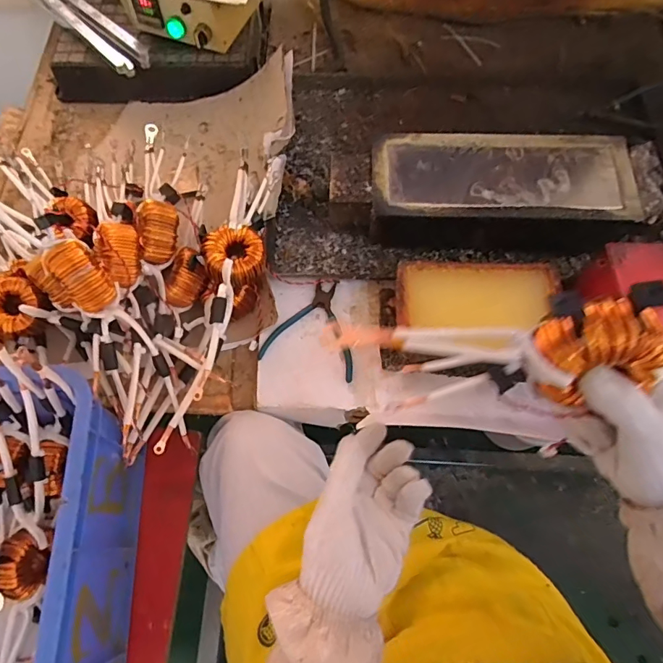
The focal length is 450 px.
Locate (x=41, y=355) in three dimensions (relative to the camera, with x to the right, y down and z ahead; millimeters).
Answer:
(-396, 35, 584)

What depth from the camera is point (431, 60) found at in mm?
884

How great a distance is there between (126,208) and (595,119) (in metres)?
0.76

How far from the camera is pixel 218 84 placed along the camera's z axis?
0.80 meters

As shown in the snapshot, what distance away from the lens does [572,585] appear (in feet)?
4.01

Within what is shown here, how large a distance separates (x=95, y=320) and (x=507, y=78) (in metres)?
0.79

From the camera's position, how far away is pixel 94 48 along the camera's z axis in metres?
0.76

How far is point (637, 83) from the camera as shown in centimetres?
85.6

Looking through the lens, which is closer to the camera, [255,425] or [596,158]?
[255,425]

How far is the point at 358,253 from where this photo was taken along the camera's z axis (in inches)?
26.69

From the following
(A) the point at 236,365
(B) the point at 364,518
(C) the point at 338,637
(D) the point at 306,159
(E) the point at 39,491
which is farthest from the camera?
(D) the point at 306,159

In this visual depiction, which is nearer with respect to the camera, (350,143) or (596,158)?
(596,158)

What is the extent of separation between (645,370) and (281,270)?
460 millimetres

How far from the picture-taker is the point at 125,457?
548mm

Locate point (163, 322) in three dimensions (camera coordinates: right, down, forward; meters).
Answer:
(-0.226, -0.010, 0.589)

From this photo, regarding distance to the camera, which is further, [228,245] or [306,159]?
[306,159]

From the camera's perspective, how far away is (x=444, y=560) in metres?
0.49

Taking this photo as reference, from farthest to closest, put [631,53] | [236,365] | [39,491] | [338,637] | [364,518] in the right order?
[631,53] → [236,365] → [39,491] → [364,518] → [338,637]

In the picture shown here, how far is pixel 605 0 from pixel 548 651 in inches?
43.75

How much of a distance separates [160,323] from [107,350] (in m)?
0.09

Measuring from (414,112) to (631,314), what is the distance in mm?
610

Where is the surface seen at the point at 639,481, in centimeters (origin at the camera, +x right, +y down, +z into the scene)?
(21.8, 11.0, 33.8)

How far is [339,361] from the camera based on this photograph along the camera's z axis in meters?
0.60
